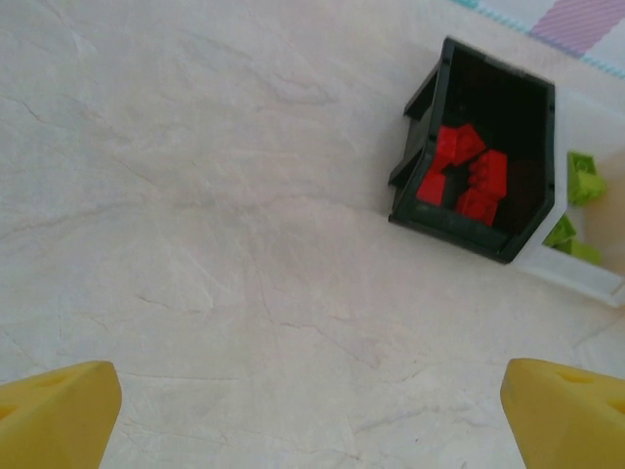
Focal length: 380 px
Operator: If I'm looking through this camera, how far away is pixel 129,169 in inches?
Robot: I'd say 12.7 inches.
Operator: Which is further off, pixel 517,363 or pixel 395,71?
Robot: Pixel 395,71, it's more distant.
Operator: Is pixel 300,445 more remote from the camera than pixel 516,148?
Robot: Nope.
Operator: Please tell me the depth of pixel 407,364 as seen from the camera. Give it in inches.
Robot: Pixel 407,364 sits about 12.6 inches away.
